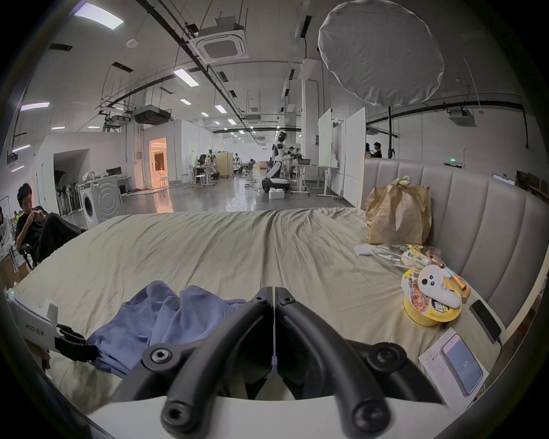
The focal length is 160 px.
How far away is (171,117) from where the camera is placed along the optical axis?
5367 mm

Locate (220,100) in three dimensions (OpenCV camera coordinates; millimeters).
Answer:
(-2388, -5281, 5666)

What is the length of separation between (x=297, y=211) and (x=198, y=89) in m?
7.346

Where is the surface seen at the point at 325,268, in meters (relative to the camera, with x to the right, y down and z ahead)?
(0.147, 0.142, 0.444)

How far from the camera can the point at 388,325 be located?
238 millimetres

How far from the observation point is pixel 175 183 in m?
6.021

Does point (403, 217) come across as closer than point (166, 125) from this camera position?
Yes

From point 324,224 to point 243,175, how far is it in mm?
6640

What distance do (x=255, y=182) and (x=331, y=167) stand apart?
2813mm

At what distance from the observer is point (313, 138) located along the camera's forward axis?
5193mm

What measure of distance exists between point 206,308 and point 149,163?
7.906m

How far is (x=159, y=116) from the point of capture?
472.6 cm

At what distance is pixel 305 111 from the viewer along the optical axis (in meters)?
4.963

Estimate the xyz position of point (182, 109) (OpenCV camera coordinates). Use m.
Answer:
(-4.242, -5.083, 5.564)

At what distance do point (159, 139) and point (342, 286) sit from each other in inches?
320.31

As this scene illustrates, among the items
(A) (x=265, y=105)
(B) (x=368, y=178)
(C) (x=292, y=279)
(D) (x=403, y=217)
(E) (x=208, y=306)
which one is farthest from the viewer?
(A) (x=265, y=105)

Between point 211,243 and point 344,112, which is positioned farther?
point 344,112

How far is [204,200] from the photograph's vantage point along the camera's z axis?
360.6cm

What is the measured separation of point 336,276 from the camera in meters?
0.411

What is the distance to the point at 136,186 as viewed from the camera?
5.309 metres

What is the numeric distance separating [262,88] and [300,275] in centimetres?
780.3

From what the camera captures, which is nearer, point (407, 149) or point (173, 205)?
point (173, 205)

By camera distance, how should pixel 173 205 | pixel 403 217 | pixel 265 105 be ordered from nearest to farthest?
pixel 403 217
pixel 173 205
pixel 265 105
